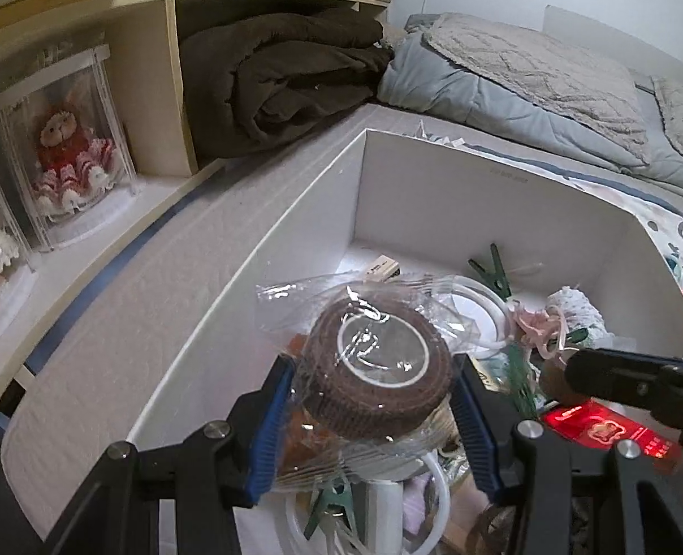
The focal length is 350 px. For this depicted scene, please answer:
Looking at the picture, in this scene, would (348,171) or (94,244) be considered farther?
(94,244)

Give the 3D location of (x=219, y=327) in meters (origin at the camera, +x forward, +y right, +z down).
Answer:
(0.126, -0.047, 0.019)

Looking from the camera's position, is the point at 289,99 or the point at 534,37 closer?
the point at 289,99

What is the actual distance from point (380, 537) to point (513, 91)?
88.9cm

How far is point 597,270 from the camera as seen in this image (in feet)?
0.87

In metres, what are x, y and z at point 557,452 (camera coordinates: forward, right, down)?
(0.061, 0.048, 0.040)

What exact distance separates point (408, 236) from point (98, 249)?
1.106 ft

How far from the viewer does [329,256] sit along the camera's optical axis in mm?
273

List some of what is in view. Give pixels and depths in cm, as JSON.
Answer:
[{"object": "brown tape roll", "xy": [378, 373], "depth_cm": 9.6}]

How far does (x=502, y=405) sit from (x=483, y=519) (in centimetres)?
10.3

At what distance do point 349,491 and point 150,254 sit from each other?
327 mm

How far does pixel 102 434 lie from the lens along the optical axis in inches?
8.00

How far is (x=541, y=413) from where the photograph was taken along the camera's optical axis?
17.4 centimetres

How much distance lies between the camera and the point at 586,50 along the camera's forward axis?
2.376 feet

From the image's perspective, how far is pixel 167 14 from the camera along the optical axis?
27.8 centimetres

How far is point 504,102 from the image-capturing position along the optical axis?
2.254 ft

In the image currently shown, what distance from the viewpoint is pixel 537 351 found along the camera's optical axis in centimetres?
21.4

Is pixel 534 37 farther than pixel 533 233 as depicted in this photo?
Yes
